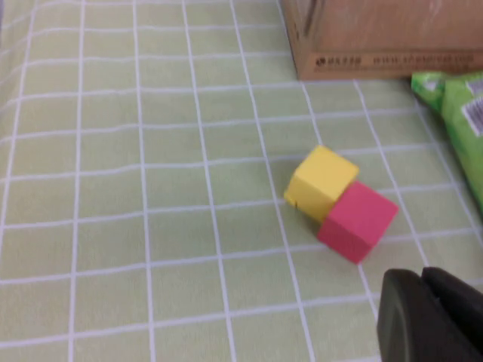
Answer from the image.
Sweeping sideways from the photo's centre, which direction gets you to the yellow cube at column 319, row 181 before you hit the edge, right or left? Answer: right
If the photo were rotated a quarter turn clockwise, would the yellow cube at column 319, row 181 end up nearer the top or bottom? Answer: bottom
